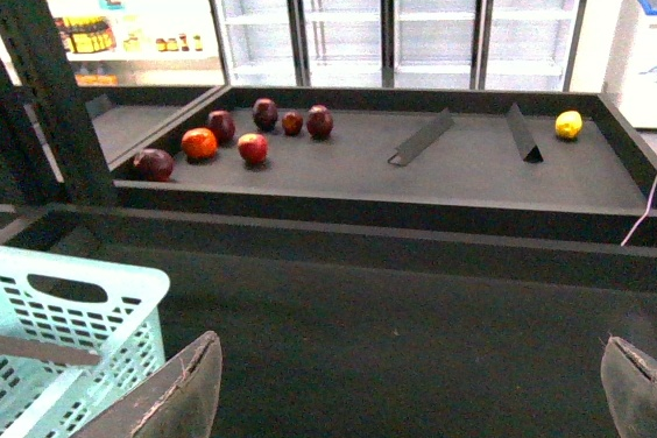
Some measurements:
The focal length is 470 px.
move needed by the fingertips to reach the basket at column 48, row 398, gripper frame
[a] 10.8 in right, 8.9 in up, 7.3 in forward
[b] 10.8 in right, 8.9 in down, 7.3 in forward
[c] 10.8 in left, 8.9 in down, 7.3 in forward
[d] 10.8 in left, 8.9 in up, 7.3 in forward
c
